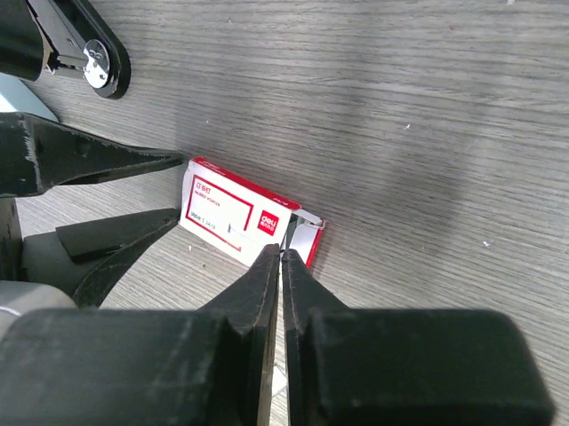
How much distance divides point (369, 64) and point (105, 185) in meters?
0.204

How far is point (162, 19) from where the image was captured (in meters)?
0.193

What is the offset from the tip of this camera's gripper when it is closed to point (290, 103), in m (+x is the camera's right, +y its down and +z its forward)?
(0.005, -0.069, 0.012)

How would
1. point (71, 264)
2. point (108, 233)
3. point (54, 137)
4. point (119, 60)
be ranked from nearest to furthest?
point (54, 137) → point (71, 264) → point (108, 233) → point (119, 60)

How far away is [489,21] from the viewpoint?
116 millimetres

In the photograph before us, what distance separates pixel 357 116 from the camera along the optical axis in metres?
0.146

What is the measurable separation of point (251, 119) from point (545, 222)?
5.13 inches

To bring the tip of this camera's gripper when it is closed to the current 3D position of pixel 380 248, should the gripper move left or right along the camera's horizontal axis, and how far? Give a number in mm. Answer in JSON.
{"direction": "right", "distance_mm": 44}

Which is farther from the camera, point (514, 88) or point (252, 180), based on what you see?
point (252, 180)

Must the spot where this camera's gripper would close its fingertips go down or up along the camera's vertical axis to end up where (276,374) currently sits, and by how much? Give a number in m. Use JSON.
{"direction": "down", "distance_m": 0.028}

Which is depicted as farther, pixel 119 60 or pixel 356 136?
pixel 119 60

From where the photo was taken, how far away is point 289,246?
159 mm

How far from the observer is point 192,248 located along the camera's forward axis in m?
0.215

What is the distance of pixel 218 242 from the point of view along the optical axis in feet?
0.583

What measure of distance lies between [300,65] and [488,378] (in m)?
0.149

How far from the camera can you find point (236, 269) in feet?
0.652

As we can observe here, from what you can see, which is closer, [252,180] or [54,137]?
[54,137]

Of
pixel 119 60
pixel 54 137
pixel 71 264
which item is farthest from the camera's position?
pixel 119 60

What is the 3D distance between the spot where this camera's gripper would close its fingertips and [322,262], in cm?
2.8

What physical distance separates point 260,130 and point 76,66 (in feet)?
0.402

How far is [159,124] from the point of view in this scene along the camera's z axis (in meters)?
0.210

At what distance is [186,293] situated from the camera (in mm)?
226

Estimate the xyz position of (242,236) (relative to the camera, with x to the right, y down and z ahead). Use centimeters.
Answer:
(-2.1, 1.1, 16.5)

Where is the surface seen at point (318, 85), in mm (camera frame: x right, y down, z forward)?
(14, -56, 152)

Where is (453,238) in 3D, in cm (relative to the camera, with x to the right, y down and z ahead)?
(6.5, 1.0, 13.5)
